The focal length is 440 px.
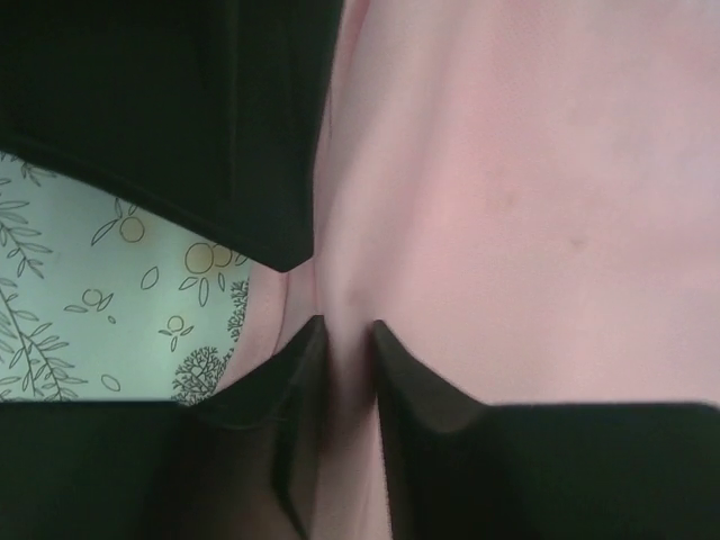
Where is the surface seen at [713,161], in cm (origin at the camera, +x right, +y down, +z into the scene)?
(13.0, -4.0, 15.6)

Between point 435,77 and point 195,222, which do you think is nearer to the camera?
point 195,222

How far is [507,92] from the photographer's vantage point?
0.150 m

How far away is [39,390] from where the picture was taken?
0.147m

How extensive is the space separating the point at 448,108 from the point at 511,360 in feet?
0.301

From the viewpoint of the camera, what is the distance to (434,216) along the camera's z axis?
0.499 feet

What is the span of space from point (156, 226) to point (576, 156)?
14.8cm

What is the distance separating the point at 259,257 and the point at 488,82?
10.2 centimetres

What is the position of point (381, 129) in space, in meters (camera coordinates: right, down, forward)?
(0.010, -0.047, 0.144)

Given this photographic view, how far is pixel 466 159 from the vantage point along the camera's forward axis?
15.1 cm

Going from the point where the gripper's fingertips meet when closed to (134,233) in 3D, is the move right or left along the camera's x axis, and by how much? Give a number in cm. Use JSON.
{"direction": "left", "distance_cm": 7.3}

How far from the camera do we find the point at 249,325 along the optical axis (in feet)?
0.523

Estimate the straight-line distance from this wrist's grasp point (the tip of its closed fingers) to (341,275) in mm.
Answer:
18

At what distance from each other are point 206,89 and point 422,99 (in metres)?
0.089

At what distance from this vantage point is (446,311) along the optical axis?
0.513 ft

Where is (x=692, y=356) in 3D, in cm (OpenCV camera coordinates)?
(12.8, 3.1, 16.3)

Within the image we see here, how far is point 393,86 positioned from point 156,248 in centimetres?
9.7

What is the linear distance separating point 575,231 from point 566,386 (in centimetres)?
5.7

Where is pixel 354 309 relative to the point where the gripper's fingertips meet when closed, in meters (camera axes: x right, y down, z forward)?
(0.003, -0.006, 0.000)

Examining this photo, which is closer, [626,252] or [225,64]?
[225,64]

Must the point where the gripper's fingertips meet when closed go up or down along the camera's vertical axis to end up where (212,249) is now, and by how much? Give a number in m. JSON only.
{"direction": "up", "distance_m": 0.027}

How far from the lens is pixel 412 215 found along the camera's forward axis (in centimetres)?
15.0

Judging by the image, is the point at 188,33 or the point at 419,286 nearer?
the point at 188,33

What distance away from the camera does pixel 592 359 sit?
6.37 inches

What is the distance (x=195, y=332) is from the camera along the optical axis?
0.156 metres
